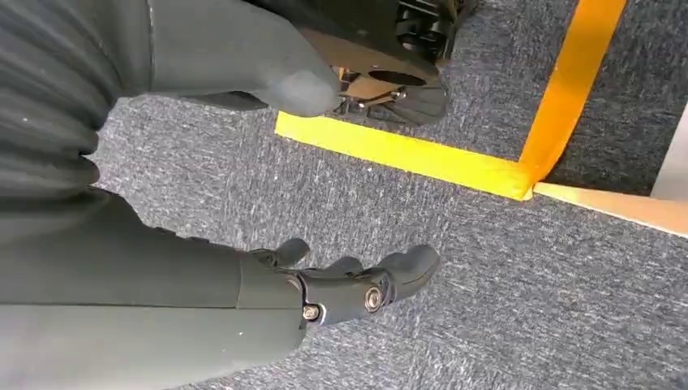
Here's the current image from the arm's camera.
1. Pick the farther one: the surface at <562, 94> or the surface at <333, 185>.
the surface at <333, 185>
2. grey carpet visible?
yes
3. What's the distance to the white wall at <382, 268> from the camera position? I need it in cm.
no white wall visible
